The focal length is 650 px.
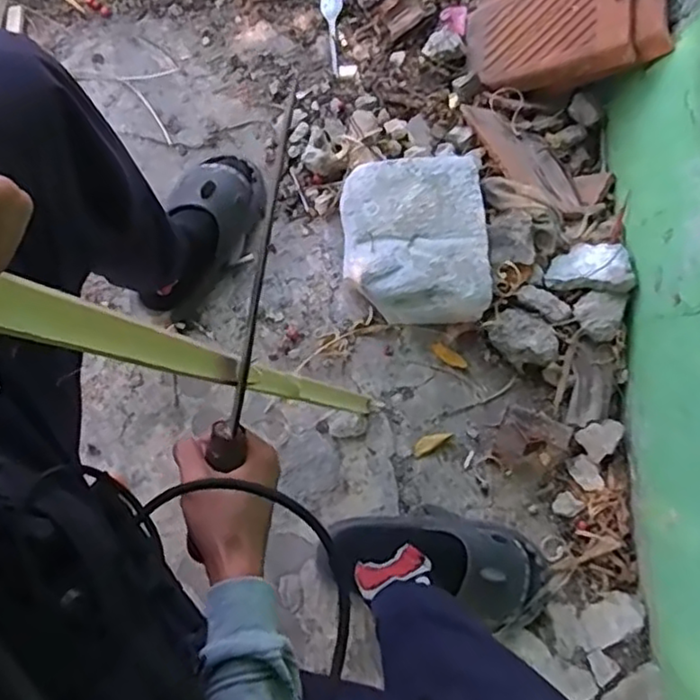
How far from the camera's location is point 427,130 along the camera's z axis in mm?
1005

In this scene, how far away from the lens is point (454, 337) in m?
0.970

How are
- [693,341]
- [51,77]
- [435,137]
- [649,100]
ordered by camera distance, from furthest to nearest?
[435,137], [649,100], [693,341], [51,77]

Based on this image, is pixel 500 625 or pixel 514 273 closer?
pixel 500 625

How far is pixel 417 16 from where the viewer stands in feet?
3.433

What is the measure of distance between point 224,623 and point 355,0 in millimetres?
999

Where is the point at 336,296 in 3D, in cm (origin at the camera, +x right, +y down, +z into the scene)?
(-2.0, -8.3, 98.3)

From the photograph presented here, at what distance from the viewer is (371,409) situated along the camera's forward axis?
3.078 ft

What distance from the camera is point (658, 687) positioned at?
2.793 ft

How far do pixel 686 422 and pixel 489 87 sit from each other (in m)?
0.586

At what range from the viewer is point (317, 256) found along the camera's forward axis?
99.6cm

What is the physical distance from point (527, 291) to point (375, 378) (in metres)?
0.256

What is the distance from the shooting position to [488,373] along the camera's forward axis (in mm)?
962

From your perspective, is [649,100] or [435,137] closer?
[649,100]

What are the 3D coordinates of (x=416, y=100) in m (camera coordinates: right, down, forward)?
(0.107, -0.404, 1.018)

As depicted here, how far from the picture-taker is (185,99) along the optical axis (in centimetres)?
102.9

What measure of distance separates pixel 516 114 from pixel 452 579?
702mm

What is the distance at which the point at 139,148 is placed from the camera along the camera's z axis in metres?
0.999

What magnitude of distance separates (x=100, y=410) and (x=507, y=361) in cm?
58.9

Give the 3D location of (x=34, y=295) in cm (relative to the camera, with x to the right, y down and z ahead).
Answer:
(-14.2, -2.5, 28.4)

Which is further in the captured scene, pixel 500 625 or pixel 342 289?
pixel 342 289

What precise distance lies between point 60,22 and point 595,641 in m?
1.248

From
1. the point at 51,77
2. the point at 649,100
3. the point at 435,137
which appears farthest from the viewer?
the point at 435,137
